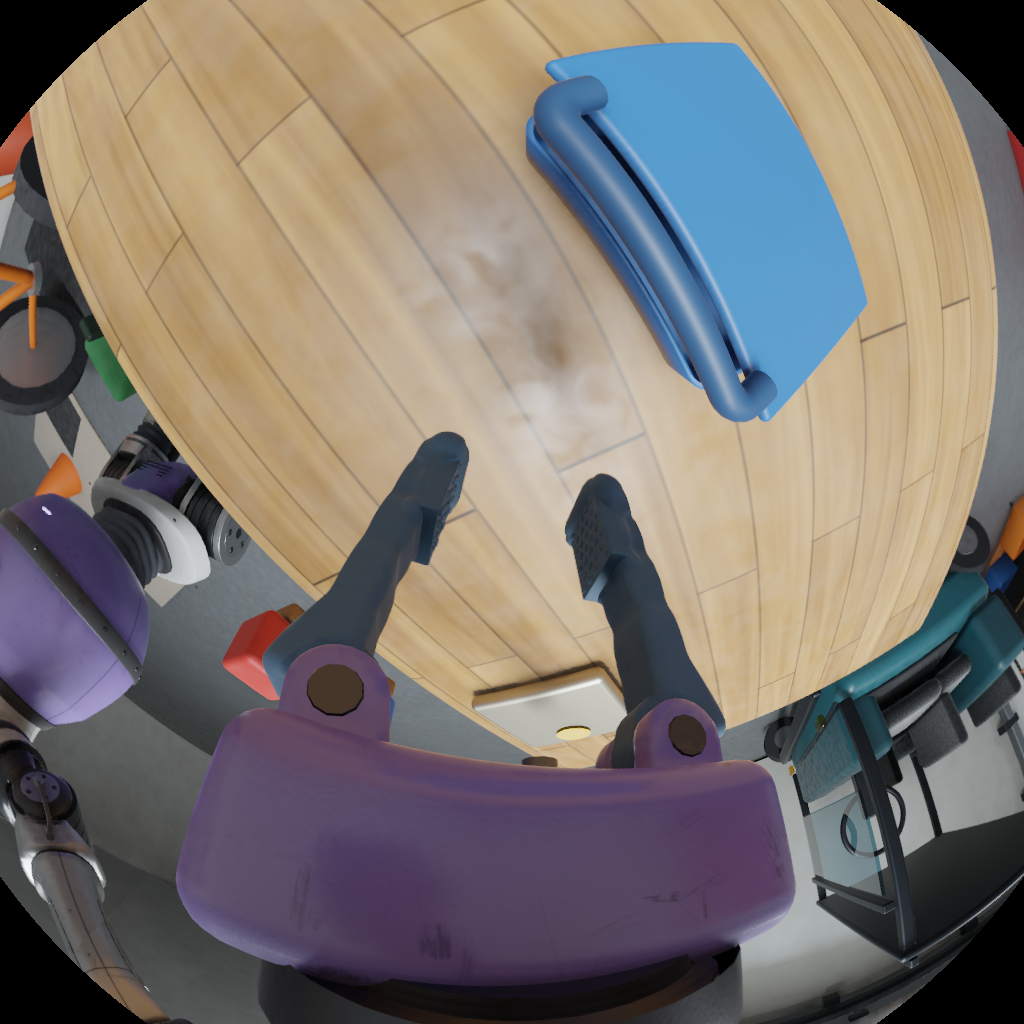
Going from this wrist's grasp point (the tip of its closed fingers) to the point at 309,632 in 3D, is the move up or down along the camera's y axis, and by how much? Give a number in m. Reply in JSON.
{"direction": "down", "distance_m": 0.030}

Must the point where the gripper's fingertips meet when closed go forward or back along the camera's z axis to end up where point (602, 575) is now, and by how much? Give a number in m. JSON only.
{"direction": "back", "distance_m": 0.028}

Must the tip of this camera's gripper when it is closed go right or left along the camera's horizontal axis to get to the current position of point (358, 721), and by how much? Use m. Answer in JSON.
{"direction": "left", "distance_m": 0.026}

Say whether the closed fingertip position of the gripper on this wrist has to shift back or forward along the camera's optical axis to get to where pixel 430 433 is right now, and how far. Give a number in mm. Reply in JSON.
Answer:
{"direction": "forward", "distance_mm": 86}

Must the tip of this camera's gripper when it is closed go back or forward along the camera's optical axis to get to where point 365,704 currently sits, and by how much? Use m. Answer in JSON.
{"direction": "back", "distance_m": 0.085}

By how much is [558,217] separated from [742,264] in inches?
4.04

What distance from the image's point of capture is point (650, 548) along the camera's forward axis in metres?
0.269

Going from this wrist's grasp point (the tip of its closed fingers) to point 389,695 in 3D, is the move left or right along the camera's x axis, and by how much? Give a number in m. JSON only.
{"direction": "left", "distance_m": 0.022}

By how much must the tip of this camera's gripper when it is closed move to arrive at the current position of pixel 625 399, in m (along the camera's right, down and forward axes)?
(0.062, -0.057, 0.069)

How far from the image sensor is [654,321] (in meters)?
0.150

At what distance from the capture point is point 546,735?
431 millimetres

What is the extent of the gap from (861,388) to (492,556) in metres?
0.309

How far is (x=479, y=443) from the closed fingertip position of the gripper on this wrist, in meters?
0.098

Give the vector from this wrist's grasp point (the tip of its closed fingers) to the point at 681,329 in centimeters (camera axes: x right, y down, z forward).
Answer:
(4.3, -4.2, -4.8)

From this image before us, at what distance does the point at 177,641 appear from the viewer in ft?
7.236

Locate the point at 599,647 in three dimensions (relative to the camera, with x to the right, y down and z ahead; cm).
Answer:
(8.5, 13.1, 34.4)

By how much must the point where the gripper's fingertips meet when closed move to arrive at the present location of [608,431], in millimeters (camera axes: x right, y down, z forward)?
(54, -40, 81)

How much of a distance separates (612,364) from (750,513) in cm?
15.9

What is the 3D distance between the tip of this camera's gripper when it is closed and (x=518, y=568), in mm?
157

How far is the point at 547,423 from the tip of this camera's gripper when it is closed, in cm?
9.3
